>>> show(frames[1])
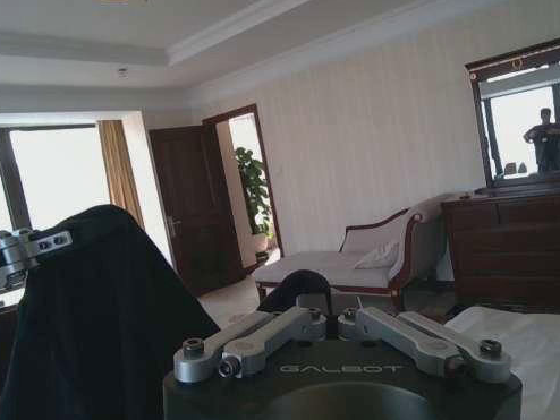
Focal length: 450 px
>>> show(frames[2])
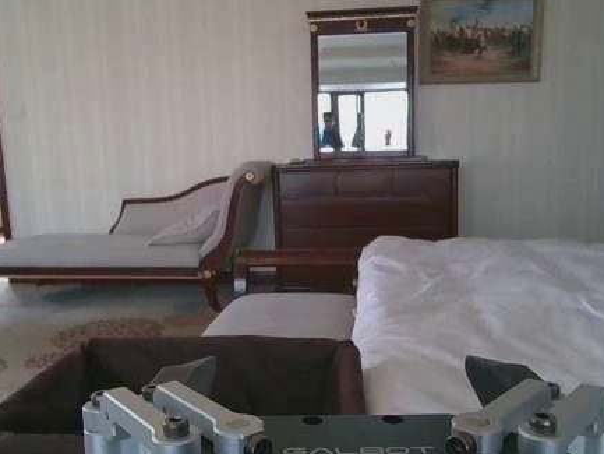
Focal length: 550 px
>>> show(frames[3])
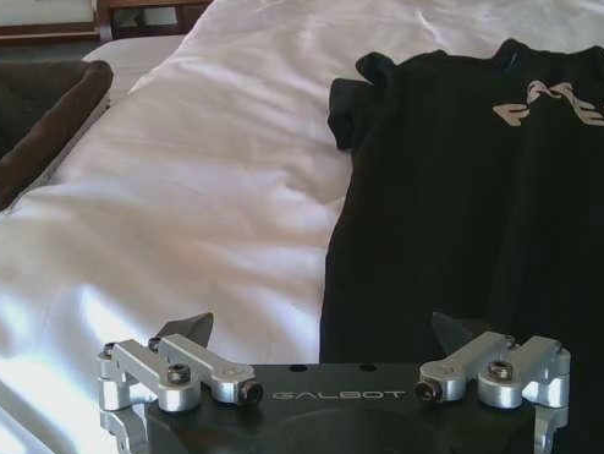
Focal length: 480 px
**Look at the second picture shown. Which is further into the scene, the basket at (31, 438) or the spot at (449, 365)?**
spot at (449, 365)

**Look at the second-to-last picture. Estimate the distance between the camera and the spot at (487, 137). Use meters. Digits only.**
3.67

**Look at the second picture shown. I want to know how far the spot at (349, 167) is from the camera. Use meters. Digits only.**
3.33

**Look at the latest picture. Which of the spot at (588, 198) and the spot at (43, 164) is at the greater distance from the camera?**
spot at (43, 164)

